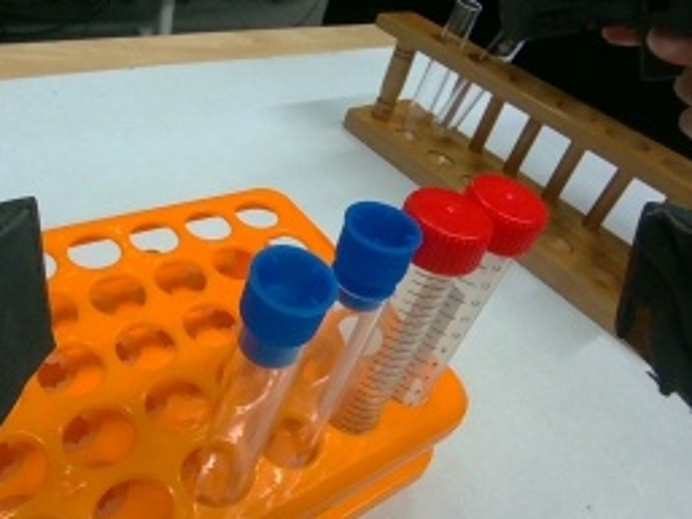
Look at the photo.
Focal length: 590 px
(1) Before I do anything, I need to know how wide the blue cap at x=292, y=286 is. [inches] Answer in JSON.
Solution: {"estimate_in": 0.5}
(2) What is the real-world size of the blue cap at x=292, y=286 at its longest in inches? Answer in JSON.
Solution: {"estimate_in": 0.9}
(3) Looking at this photo, is the orange rack at x=98, y=439 or the blue cap at x=292, y=286 farther from where the picture was taken? Answer in JSON.
Solution: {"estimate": "orange rack"}
(4) The wooden tube rack at x=577, y=259 or the test tube at x=378, y=243, farther from camera? Answer in JSON.
Solution: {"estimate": "wooden tube rack"}
